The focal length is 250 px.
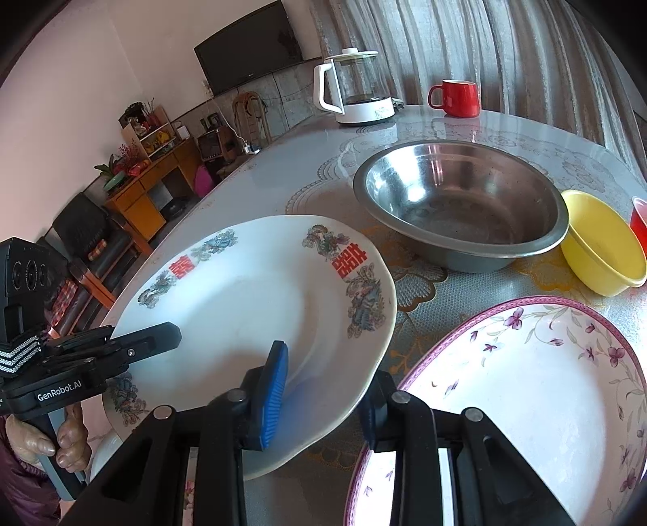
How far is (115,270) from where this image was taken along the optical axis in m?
1.92

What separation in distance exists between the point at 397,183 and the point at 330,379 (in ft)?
0.57

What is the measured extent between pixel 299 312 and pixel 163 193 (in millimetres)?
3156

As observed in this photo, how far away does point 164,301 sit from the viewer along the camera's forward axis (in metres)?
0.18

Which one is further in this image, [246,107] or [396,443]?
[246,107]

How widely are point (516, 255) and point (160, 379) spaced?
9.00 inches

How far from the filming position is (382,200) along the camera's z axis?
186 mm

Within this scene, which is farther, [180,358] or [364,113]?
[364,113]

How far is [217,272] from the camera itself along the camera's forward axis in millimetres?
195

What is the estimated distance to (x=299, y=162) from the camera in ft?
1.24

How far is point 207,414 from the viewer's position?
6.6 centimetres

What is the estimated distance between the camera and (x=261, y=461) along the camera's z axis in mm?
75

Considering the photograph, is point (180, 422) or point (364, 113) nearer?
point (180, 422)

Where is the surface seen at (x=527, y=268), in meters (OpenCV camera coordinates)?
(0.166, -0.011, 0.145)

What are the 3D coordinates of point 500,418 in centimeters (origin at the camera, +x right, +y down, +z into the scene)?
(9.8, 7.2, 9.1)

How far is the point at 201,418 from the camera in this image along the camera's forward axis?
69 mm

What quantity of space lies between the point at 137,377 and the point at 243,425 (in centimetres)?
12.1
